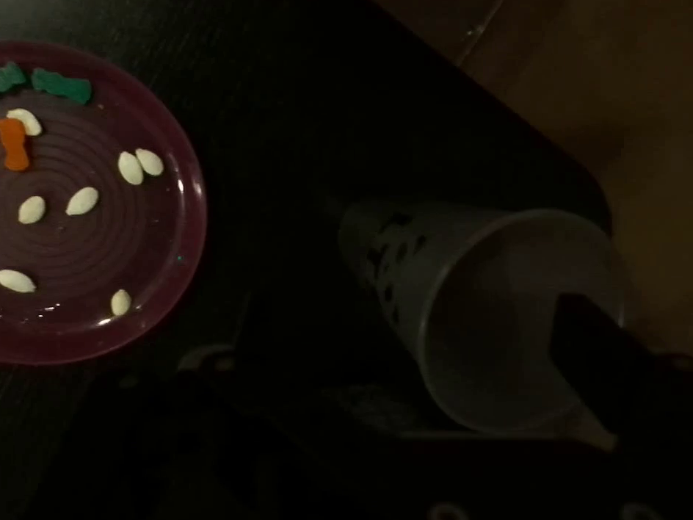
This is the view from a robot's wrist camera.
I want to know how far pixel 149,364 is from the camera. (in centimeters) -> 36.2 centimeters
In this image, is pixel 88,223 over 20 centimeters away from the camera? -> yes
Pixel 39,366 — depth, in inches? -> 13.4 inches
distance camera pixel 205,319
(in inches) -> 14.4 inches
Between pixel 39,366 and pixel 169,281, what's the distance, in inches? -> 4.1 inches
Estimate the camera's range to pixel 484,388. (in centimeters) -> 25.6 centimeters
